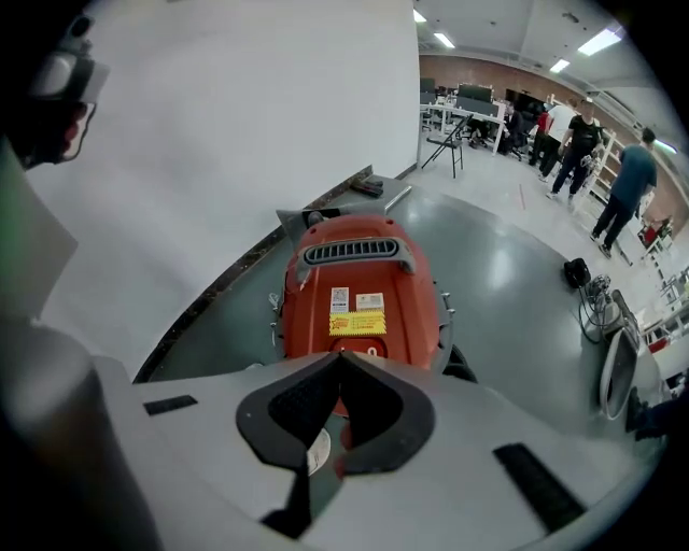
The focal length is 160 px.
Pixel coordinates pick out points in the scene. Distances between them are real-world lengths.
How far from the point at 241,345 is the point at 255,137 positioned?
0.944 m

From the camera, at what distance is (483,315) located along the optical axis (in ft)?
1.712

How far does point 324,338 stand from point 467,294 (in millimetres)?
682

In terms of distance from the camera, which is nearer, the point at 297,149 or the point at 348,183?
the point at 297,149

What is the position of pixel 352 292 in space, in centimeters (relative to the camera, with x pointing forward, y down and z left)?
(19.2, 2.4, -1.0)

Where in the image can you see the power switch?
[359, 348]

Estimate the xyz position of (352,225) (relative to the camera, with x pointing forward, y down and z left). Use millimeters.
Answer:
(245, -72, -14)

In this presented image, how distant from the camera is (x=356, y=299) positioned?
0.611ft

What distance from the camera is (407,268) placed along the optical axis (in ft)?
0.605

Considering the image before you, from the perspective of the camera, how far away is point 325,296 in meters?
0.195

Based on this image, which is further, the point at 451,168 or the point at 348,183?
the point at 451,168

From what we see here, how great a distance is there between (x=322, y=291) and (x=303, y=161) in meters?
0.912

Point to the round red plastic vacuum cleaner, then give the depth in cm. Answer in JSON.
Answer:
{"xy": [361, 283], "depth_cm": 19.5}

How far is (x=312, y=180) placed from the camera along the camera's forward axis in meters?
0.925

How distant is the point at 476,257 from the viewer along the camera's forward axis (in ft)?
2.207

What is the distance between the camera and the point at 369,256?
16.9 centimetres

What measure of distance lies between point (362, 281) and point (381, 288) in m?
0.025

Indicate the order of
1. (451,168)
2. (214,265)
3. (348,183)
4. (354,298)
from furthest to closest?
1. (451,168)
2. (348,183)
3. (214,265)
4. (354,298)

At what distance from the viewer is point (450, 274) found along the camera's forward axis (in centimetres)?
65.0
